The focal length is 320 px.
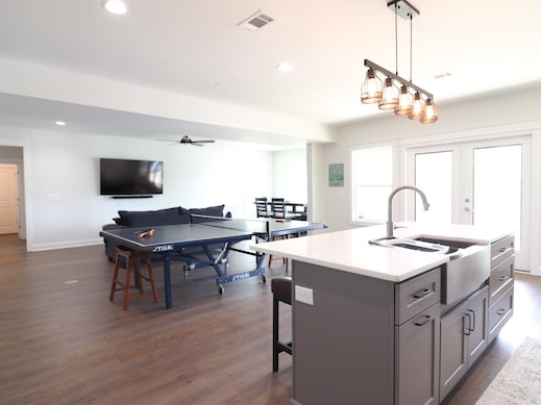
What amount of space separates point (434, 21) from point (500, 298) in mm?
2278

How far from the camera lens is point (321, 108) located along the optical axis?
5.46 m

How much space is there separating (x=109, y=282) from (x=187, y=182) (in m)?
5.06

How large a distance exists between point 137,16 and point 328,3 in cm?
147

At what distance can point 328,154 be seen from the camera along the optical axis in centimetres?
717

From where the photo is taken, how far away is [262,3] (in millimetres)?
2407

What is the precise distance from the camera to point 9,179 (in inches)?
370

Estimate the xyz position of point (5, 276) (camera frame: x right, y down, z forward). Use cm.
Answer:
(-392, 110, 465)

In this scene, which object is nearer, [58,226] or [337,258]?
[337,258]

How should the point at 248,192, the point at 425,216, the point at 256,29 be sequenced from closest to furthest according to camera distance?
the point at 256,29 → the point at 425,216 → the point at 248,192

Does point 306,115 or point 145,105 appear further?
point 306,115

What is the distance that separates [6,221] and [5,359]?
9.08m

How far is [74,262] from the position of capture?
5542 millimetres

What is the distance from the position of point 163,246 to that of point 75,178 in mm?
5544

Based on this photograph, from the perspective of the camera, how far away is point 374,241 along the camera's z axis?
2.21m

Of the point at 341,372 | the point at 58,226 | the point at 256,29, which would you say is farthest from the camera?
the point at 58,226

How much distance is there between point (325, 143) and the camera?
7071mm

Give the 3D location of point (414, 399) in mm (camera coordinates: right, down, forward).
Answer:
(681, 936, 1543)

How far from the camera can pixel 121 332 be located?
9.28 ft

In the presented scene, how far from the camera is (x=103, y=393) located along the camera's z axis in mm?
1970

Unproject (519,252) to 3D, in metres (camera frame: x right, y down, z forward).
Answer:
(3.62, 0.73, 4.82)

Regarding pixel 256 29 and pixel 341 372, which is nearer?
pixel 341 372

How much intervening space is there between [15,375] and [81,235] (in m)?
5.90
